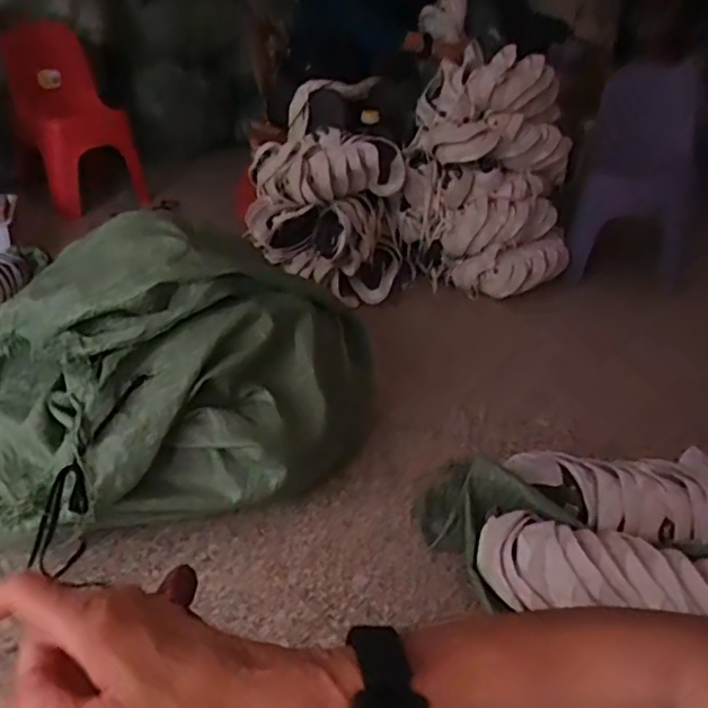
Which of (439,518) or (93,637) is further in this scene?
(439,518)

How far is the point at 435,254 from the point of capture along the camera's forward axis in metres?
1.828

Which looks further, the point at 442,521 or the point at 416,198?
the point at 416,198

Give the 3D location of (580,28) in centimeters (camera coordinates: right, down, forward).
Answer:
(77.9, -112.1, 228.1)

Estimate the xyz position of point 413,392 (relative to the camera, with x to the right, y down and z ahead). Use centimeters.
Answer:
(12.5, 8.2, 139.6)

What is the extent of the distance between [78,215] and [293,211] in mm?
914

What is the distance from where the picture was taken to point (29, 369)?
110.2 cm

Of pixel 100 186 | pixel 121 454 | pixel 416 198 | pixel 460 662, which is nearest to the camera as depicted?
pixel 460 662

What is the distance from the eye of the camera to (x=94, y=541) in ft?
3.454

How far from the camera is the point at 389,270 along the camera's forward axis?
1776 millimetres

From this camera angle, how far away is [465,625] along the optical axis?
1.112ft

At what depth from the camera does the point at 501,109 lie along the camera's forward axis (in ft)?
5.293

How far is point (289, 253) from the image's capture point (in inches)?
67.09

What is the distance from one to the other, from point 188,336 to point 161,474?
0.697 ft

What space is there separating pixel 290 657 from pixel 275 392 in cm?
76.7

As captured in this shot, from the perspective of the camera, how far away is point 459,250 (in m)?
1.756

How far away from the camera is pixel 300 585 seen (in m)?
1.007

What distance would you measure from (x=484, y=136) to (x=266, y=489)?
1.037 meters

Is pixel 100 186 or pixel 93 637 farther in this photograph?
pixel 100 186

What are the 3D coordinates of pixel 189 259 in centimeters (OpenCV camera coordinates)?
(-25.5, -14.6, 102.7)

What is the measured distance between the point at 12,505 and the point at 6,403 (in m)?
0.191

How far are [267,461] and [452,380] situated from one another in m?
0.541

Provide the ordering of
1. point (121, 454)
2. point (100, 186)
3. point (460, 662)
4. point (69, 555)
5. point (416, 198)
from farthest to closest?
1. point (100, 186)
2. point (416, 198)
3. point (69, 555)
4. point (121, 454)
5. point (460, 662)
